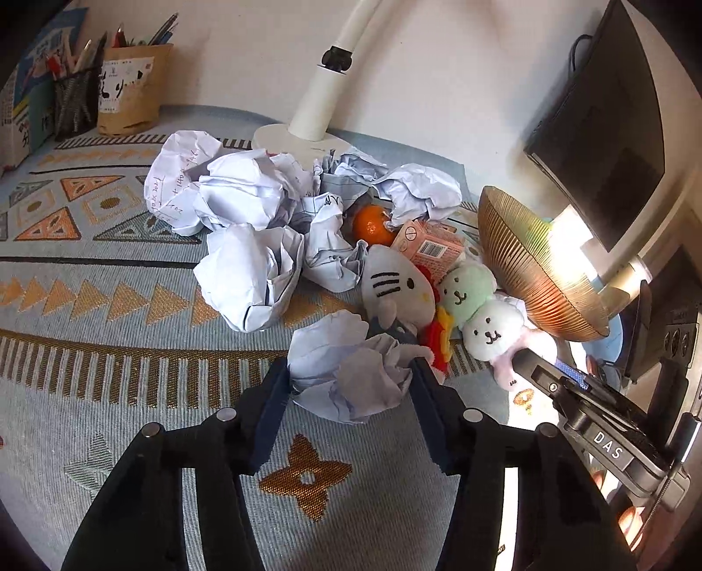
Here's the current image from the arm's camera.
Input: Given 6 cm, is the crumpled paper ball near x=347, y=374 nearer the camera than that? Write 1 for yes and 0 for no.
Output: 0
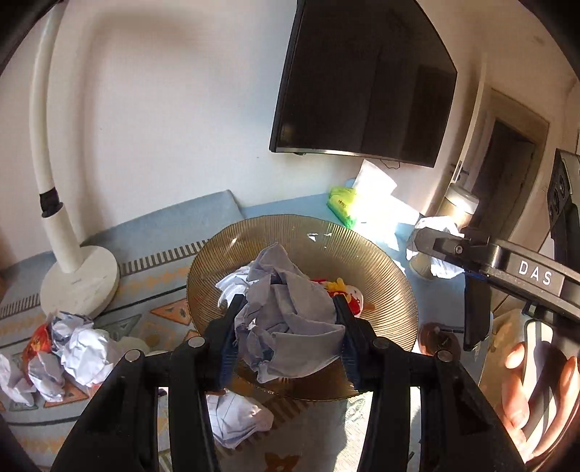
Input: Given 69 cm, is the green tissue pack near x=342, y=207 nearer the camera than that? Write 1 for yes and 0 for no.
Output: 1
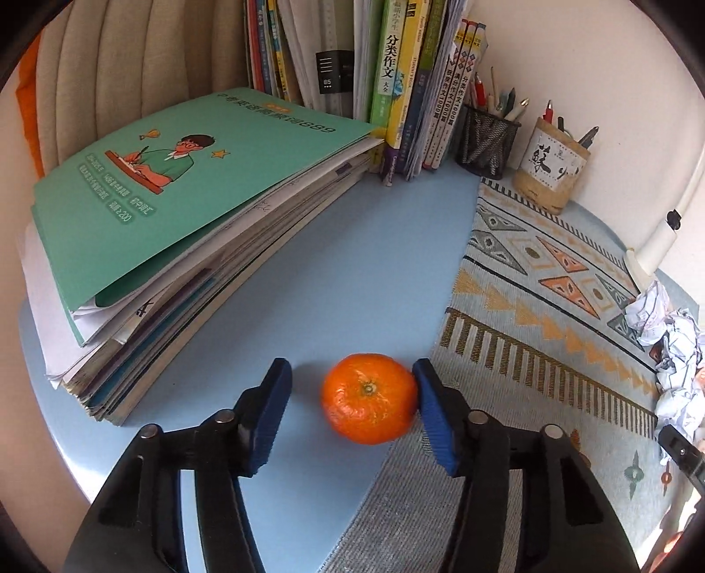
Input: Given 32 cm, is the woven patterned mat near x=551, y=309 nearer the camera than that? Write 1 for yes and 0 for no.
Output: 1
